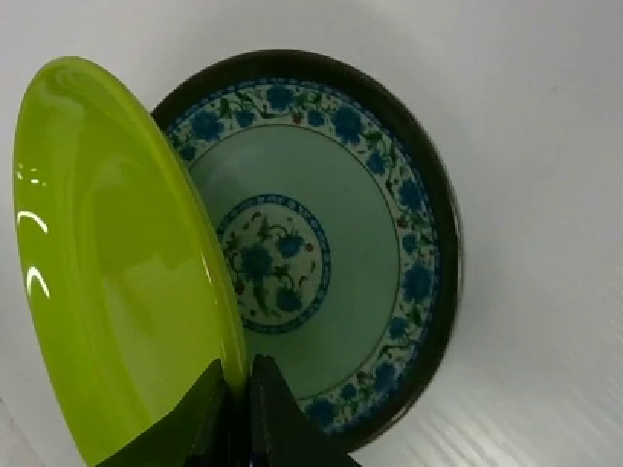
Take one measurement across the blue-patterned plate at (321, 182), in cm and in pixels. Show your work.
Actual span ≈ 13.1 cm
Opposite edges: (261, 52), (407, 406)
Span in pixels = sqrt((407 - 261)^2 + (406 - 52)^2) = 383 px
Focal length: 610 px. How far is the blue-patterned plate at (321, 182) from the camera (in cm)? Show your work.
Distance from the camera = focal length * actual span / span in pixels = 610 * 13.1 / 383 = 20.9 cm
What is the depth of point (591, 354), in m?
0.176
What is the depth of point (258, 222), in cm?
23.2
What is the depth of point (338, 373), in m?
0.217
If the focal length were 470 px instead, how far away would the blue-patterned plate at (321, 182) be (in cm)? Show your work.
Distance from the camera = focal length * actual span / span in pixels = 470 * 13.1 / 383 = 16.1 cm
